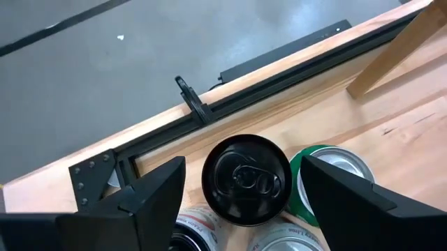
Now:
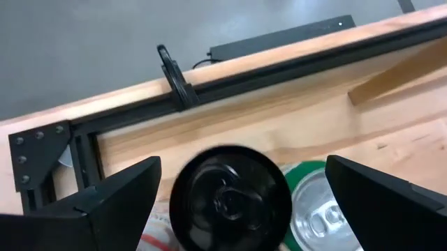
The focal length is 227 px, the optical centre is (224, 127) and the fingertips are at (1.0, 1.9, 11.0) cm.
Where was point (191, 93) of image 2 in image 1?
[207, 111]
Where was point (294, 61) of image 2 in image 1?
[291, 69]
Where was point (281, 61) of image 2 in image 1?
[280, 72]
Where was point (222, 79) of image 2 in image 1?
[232, 95]
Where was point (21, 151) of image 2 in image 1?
[79, 179]
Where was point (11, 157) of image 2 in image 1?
[72, 185]
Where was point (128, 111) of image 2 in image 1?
[158, 134]
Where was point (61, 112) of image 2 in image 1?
[106, 143]
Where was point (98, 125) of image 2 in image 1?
[136, 150]
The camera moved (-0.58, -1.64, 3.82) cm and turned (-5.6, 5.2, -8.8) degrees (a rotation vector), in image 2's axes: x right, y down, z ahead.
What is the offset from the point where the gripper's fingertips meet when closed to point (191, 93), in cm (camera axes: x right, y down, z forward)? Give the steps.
In image 1: (207, 111)
Lens distortion: small
Corrected for the turn = (207, 111) rotated by (5.6, -5.2, 8.8) degrees = (190, 84)
Disparity in y = 84 - 93 = -9 px, too small to triangulate
Estimated depth ≈ 23.5 cm
Right of the camera = (x - centre x) * depth / focal length = (191 - 224) * 23.5 / 227 = -3.4 cm
Down from the camera = (y - centre y) * depth / focal length = (93 - 127) * 23.5 / 227 = -3.5 cm
From the fingertips = (right, down, depth) - fingertips = (-3.4, -3.5, 23.5) - (1.0, 1.9, 11.0) = (-4.4, -5.4, 12.5) cm
Between the fingers? no
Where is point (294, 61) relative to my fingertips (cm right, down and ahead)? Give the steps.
In image 1: (291, 69)
Lens distortion: small
Corrected for the turn = (291, 69) rotated by (5.6, -5.2, 8.8) degrees = (280, 56)
Disparity in x = 280 - 294 = -14 px
Pixels from centre = 280 - 224 = 56 px
Depth = (focal length * move right - pixels from centre * move ahead) / disparity = (227 * (-0.58) - 56 * 3.82) / (-14) = (-131.66 - 213.92) / (-14) = -345.58 / (-14) = 24.7 cm
Right of the camera = (x - centre x) * depth / focal length = (294 - 224) * 24.7 / 227 = 7.6 cm
Down from the camera = (y - centre y) * depth / focal length = (61 - 127) * 24.7 / 227 = -7.2 cm
From the fingertips = (right, down, depth) - fingertips = (7.6, -7.2, 24.7) - (1.0, 1.9, 11.0) = (6.6, -9.1, 13.7) cm
Between the fingers? no
